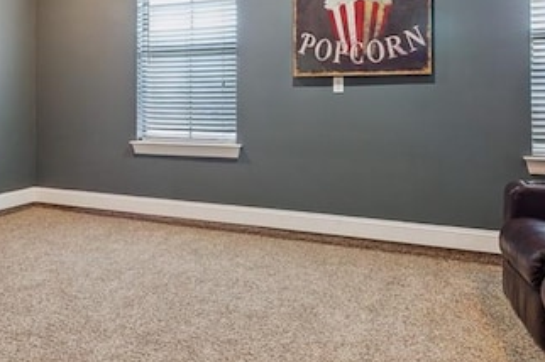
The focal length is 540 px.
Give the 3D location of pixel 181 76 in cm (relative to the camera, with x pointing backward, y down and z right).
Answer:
(-462, -91, -79)

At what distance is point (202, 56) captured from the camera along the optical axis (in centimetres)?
453

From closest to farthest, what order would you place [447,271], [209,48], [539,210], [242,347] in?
[242,347], [539,210], [447,271], [209,48]

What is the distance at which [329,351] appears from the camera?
242 centimetres

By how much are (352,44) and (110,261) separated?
2355 mm

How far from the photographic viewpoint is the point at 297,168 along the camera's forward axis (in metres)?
4.41

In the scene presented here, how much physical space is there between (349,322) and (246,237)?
1593mm

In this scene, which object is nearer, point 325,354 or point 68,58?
point 325,354

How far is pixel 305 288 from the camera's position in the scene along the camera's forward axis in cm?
318

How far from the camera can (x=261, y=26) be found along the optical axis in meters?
4.33

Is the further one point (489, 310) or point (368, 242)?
point (368, 242)

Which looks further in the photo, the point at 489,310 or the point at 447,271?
the point at 447,271

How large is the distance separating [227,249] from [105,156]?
5.68 ft

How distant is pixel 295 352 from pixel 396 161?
7.11ft

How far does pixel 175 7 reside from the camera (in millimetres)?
4556

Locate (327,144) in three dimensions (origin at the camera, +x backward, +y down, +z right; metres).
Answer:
(-4.31, -0.29, 0.40)

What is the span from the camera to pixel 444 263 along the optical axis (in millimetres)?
3830

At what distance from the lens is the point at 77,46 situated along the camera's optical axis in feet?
15.9

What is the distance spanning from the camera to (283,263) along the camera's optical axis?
362 centimetres

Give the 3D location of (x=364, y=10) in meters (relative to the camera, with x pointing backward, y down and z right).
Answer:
(-4.08, -1.27, 0.67)

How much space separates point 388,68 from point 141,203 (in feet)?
7.80

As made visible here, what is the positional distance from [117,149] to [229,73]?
1285mm

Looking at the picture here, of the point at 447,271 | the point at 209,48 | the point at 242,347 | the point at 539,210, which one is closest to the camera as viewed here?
the point at 242,347
